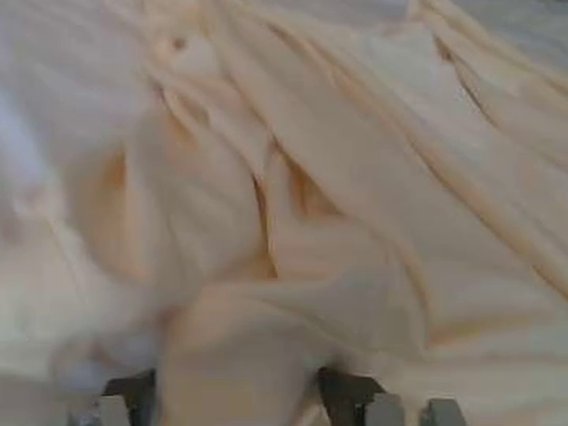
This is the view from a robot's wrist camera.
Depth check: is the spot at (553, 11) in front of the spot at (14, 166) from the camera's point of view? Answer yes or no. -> No
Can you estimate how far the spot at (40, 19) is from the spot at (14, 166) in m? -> About 0.232 m
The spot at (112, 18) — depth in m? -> About 0.546 m
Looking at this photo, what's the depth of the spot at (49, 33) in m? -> About 0.438 m
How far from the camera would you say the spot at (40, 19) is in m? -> About 0.459 m
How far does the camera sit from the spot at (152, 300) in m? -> About 0.193 m
